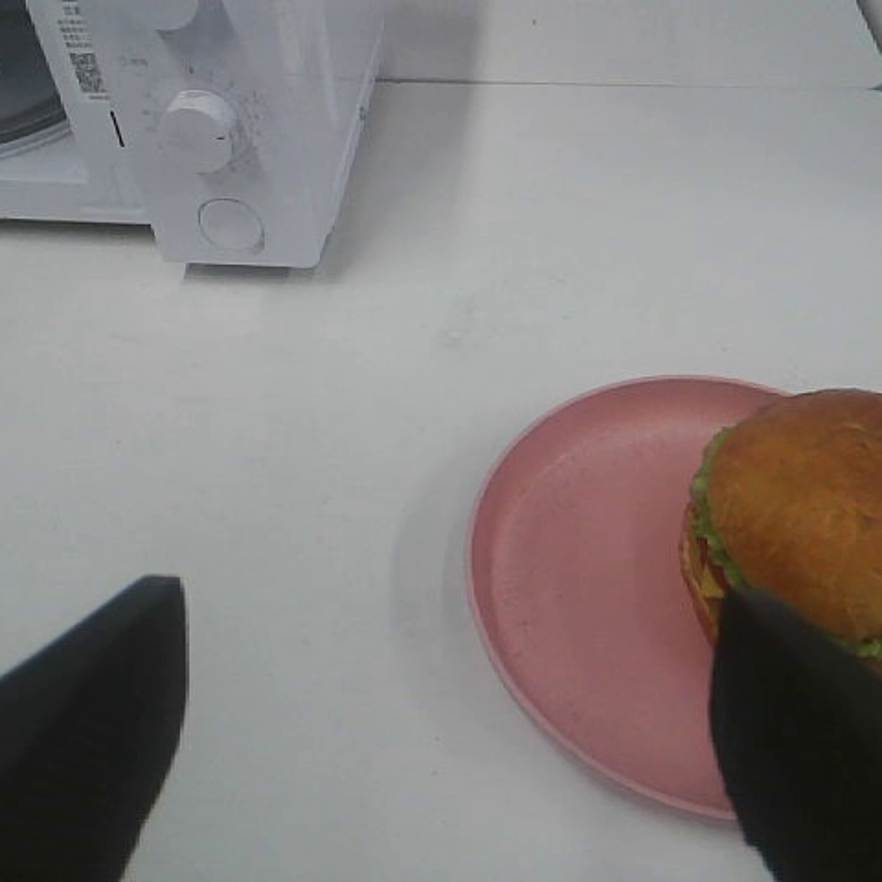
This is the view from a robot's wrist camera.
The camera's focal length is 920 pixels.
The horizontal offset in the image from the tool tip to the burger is 124 mm to the right.
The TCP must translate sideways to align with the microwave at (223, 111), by 108 mm to the left.
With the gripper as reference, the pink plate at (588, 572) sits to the right.
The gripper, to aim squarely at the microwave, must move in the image up.
